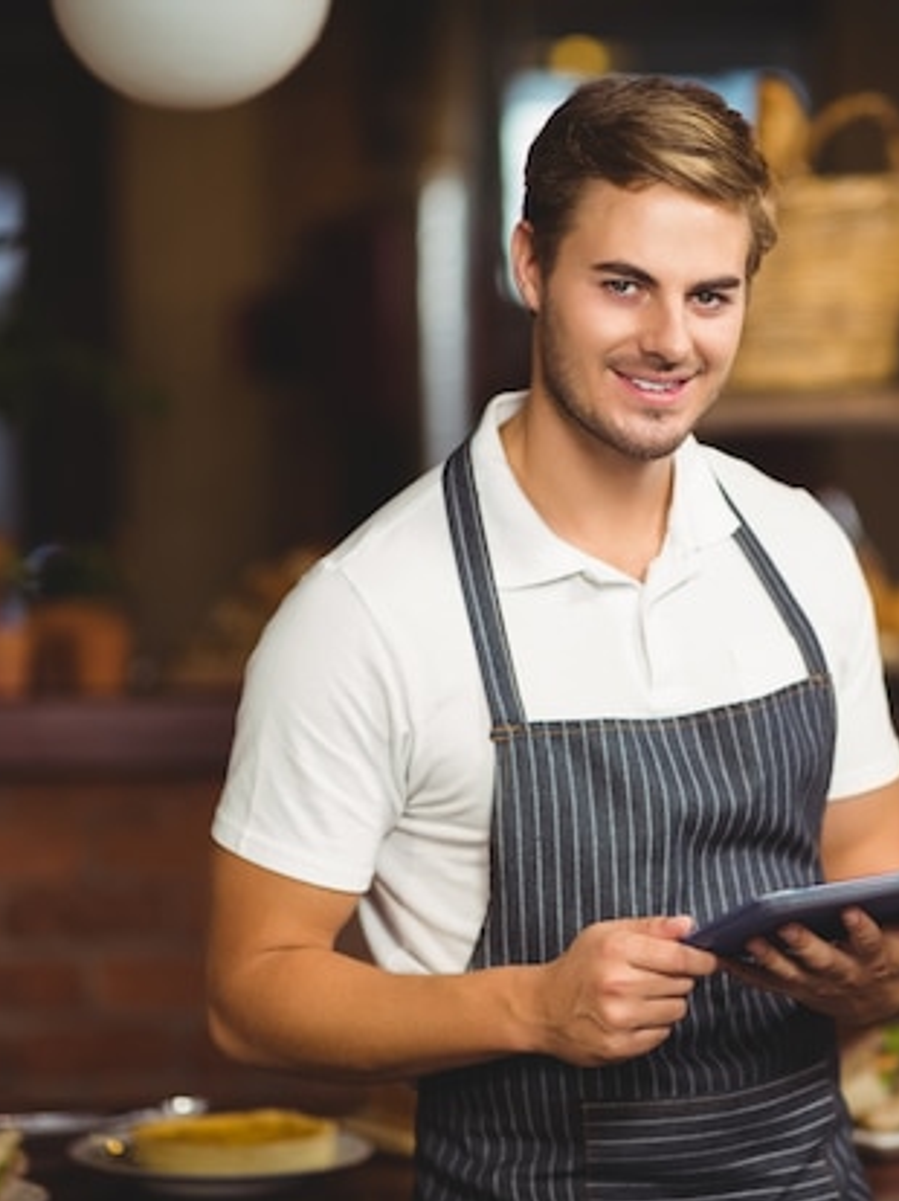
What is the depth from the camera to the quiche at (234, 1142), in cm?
239.6
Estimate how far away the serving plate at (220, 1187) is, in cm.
235.7
